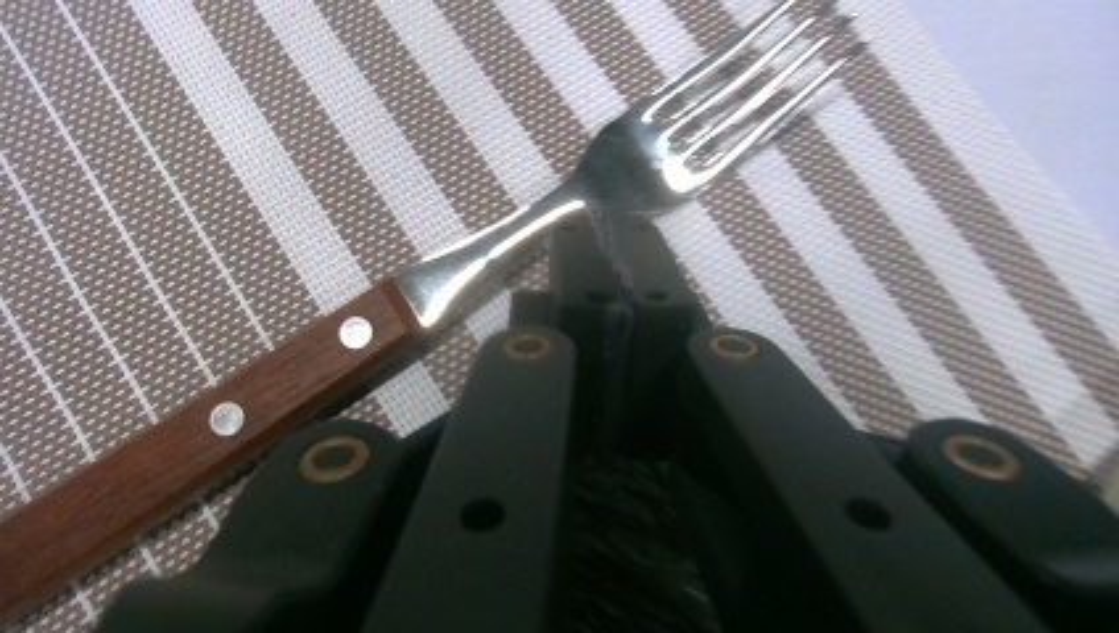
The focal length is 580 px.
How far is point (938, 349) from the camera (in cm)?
12.3
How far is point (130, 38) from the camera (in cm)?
12.2
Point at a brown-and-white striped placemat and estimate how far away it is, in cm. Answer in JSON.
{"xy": [254, 149], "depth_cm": 12.0}
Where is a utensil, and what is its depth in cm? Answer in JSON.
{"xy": [705, 122], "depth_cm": 12.7}
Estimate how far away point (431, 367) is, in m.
0.11
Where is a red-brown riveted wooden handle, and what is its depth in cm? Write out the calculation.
Pixel: (80, 523)
Endpoints: (172, 414), (214, 478)
Size in pixels = √((214 - 172)² + (478 - 414)²) = 77 px
True size ≈ 1.3 cm
Depth = focal length · true size / size in pixels = 580 · 1.3 / 77 = 9.8 cm
